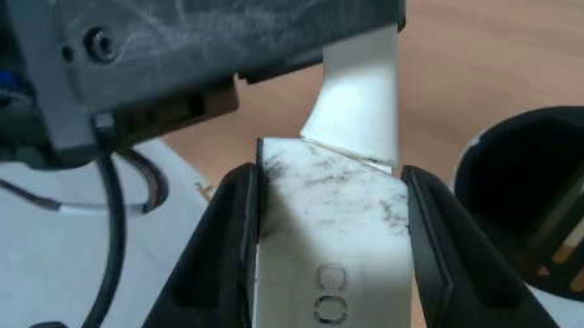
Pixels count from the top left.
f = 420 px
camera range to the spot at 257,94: 76.9 centimetres.
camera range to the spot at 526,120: 27.9 centimetres.
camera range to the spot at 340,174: 13.3 centimetres.
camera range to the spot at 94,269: 115.7 centimetres.
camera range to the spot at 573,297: 22.2 centimetres.
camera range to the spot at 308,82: 75.6 centimetres.
